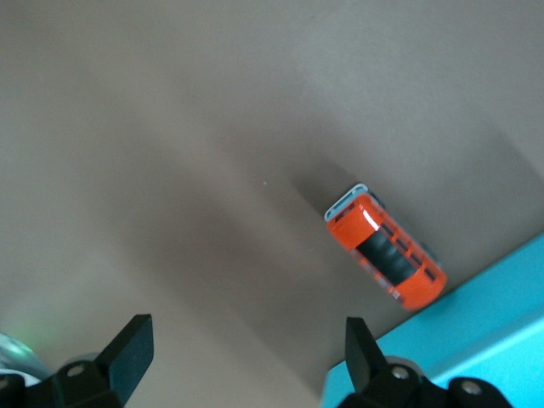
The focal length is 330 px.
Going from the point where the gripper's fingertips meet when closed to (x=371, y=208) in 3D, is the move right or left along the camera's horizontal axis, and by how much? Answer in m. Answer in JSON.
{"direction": "right", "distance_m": 0.095}

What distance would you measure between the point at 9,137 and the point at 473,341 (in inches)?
20.56

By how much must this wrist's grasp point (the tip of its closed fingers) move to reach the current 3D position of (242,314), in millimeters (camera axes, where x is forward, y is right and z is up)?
(222, -26, -68)

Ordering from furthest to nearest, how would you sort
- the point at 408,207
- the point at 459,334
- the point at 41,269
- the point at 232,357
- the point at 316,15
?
the point at 41,269, the point at 232,357, the point at 408,207, the point at 316,15, the point at 459,334

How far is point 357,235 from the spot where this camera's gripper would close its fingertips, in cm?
14.8

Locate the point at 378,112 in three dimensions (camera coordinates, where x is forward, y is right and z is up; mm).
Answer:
(302, 96, 85)

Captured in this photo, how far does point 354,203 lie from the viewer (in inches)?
11.33

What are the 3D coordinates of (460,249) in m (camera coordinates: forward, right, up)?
(0.320, 0.182, -0.043)

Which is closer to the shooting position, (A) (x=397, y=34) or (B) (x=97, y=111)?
(A) (x=397, y=34)

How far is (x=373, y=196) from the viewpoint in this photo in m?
0.310

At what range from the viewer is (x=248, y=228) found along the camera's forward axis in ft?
1.171

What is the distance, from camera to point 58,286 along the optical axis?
0.432 m

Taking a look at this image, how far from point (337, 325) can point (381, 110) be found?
0.232m

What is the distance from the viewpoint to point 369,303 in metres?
0.352

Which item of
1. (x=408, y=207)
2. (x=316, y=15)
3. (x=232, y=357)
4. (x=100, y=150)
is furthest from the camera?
(x=232, y=357)

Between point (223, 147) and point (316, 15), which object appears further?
point (223, 147)

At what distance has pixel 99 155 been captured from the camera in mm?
370

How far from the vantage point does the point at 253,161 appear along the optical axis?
0.337 m

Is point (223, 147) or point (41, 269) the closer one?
point (223, 147)

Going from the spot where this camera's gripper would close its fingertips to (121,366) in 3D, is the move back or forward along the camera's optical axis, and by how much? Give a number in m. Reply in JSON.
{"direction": "back", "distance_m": 0.044}

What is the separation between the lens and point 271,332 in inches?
15.16

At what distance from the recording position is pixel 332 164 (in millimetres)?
323

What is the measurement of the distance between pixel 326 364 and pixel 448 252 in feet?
0.611

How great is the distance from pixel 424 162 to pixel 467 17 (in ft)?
0.403

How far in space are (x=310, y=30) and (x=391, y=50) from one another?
7.4 centimetres

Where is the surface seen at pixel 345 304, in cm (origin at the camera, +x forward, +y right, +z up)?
(35.8, 7.8, -10.8)

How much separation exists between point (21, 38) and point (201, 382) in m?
0.453
